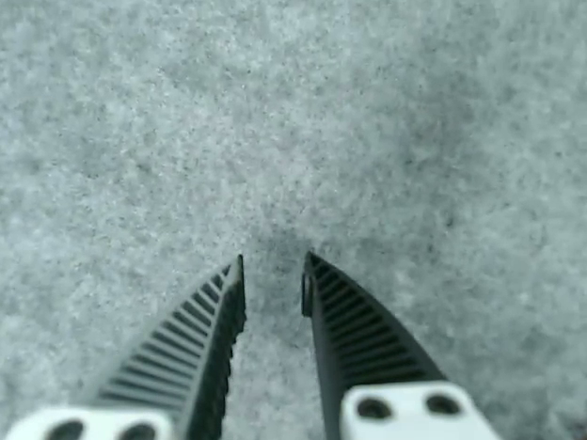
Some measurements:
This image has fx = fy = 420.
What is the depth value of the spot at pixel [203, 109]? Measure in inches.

Depth: 5.6 inches.

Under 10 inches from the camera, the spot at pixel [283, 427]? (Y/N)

Y

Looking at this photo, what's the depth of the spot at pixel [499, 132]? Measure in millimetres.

151 millimetres, roughly.

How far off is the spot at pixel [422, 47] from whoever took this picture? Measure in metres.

Depth: 0.149 metres.

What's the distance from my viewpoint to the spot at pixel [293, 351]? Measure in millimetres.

It's 144 millimetres away.

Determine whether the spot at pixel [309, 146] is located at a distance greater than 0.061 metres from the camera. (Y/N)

Y

